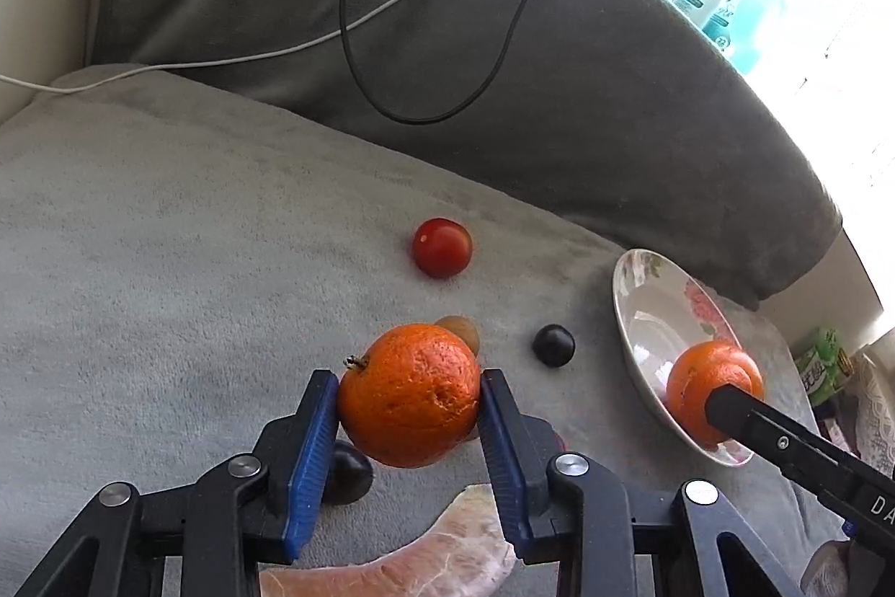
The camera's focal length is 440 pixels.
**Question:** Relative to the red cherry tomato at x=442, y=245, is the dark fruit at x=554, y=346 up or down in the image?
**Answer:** down

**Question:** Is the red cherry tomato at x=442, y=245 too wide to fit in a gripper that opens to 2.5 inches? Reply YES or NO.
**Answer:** NO.

